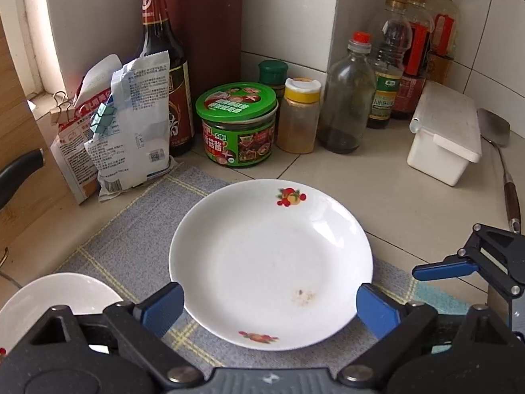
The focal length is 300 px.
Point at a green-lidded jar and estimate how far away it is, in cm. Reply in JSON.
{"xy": [237, 114], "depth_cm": 32.0}
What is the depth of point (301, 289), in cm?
26.5
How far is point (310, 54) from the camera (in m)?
0.363
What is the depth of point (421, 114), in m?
0.373
